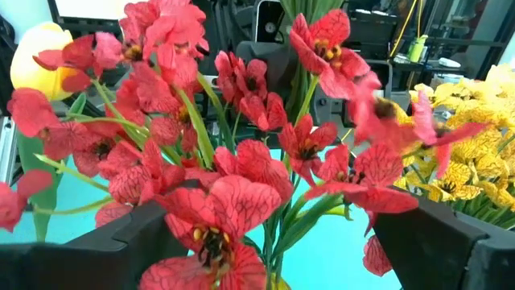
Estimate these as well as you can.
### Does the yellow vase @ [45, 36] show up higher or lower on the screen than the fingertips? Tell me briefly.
In the shot, the yellow vase @ [45, 36] appears higher than the fingertips.

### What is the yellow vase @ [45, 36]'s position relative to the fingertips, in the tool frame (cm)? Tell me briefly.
To get to the yellow vase @ [45, 36]: 13.9 cm left, 6.2 cm up and 6.9 cm forward.

